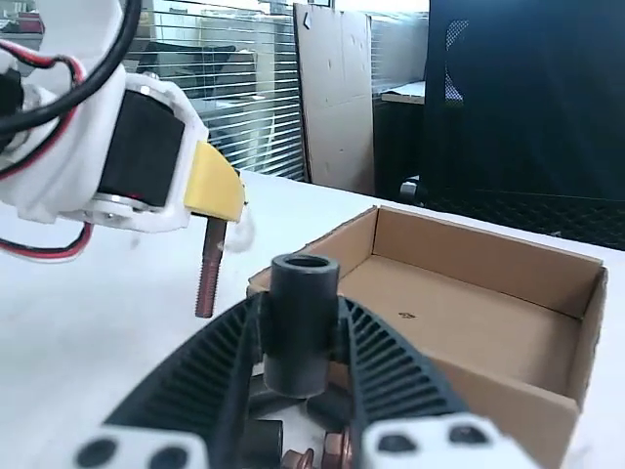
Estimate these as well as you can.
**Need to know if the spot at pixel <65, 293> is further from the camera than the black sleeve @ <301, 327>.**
yep

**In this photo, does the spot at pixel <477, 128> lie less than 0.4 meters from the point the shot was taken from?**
nope

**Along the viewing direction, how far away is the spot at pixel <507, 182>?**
0.655 meters from the camera.

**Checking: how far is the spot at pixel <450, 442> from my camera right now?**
I'd say 0.075 meters.

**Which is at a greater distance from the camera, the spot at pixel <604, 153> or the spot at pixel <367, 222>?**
My answer is the spot at pixel <604, 153>.

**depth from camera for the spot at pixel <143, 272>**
I'd estimate 0.337 meters.

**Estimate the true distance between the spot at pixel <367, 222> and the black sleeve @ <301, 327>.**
~0.224 meters

